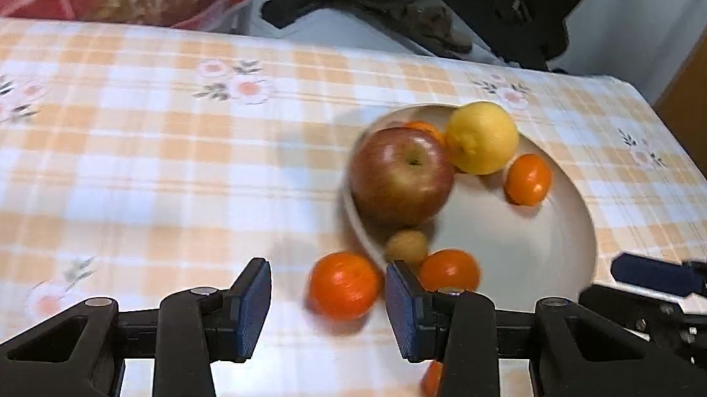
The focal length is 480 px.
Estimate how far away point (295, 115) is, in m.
0.377
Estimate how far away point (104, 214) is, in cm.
27.5
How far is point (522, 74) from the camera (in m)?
0.516
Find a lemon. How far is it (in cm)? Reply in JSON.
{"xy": [482, 137], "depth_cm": 33.0}
